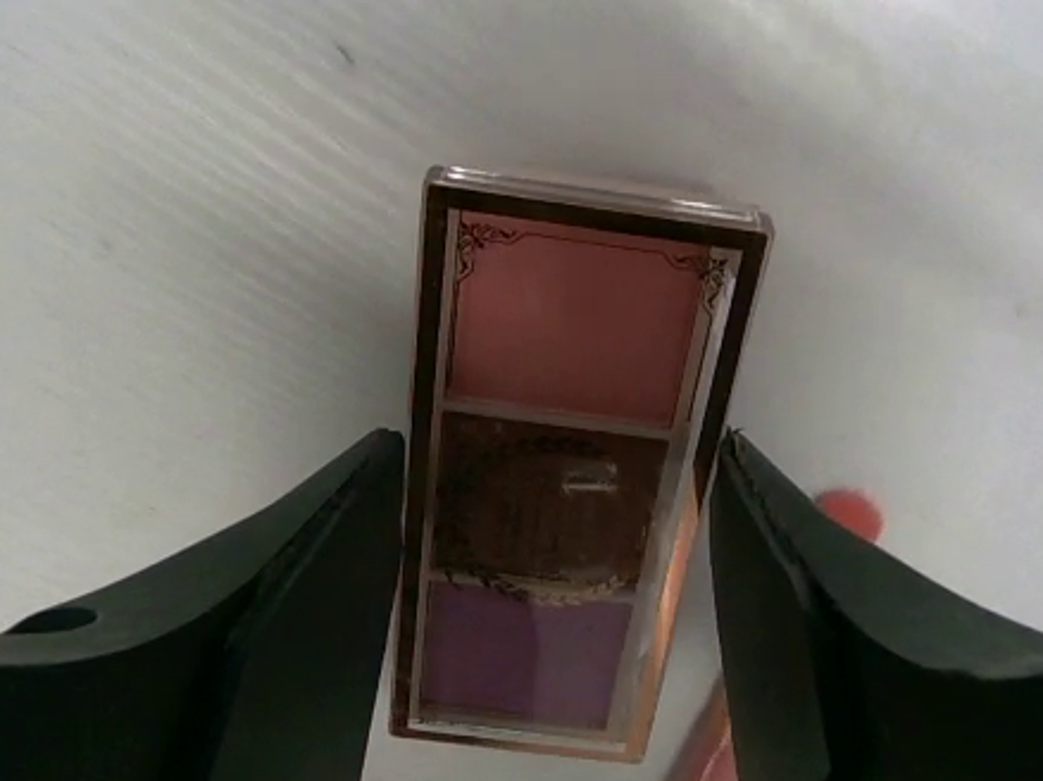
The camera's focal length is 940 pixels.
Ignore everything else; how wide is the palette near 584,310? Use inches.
1.8 in
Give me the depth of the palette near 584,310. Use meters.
0.132 m
